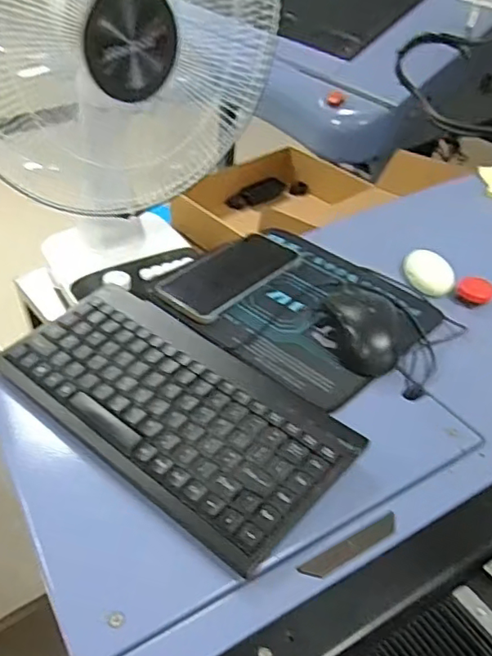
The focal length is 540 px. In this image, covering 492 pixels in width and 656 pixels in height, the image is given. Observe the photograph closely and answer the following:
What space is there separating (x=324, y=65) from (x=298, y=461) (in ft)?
4.52

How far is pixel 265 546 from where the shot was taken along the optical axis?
1.133ft

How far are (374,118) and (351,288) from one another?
1084mm

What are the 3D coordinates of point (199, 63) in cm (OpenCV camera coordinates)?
(-7.7, -38.5, 90.0)

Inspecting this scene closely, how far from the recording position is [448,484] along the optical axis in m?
0.42

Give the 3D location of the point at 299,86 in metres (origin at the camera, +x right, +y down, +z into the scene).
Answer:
(0.127, -0.604, 1.568)

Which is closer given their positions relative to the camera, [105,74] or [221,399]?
[221,399]

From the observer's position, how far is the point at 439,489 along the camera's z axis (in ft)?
1.37

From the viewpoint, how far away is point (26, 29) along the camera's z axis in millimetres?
805

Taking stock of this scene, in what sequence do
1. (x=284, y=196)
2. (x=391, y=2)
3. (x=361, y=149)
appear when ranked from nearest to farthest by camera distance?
(x=284, y=196)
(x=361, y=149)
(x=391, y=2)

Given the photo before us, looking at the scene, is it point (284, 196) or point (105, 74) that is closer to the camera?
point (105, 74)

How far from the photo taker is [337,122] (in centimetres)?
157.7

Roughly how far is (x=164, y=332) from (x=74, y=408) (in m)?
0.11

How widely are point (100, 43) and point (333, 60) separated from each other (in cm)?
94.9

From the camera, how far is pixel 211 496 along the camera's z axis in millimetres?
367

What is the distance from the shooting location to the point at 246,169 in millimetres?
1372

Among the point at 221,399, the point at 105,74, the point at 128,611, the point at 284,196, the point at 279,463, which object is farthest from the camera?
the point at 284,196

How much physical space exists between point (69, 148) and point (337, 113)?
0.86 metres

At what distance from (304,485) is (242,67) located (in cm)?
72.2

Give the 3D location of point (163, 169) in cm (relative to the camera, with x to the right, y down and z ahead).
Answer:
(-14.4, -25.9, 97.7)

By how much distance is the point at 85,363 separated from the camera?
45.8cm

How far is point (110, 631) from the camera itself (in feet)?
1.00
